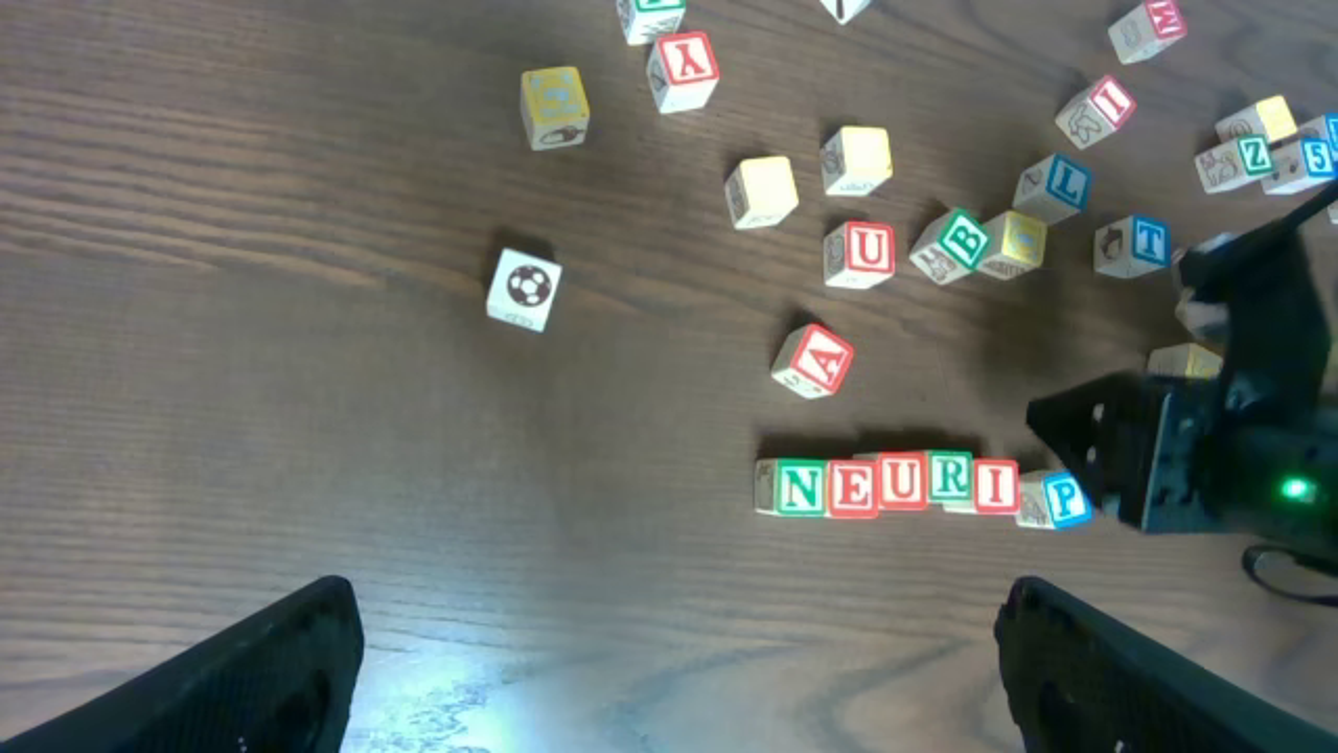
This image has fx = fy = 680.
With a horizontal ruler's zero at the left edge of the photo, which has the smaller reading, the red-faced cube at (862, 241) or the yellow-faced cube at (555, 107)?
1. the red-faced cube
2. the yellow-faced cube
2
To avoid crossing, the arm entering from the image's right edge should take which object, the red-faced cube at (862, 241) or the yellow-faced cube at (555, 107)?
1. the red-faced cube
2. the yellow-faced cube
1
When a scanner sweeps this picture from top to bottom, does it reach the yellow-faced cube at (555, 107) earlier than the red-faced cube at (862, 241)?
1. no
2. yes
2
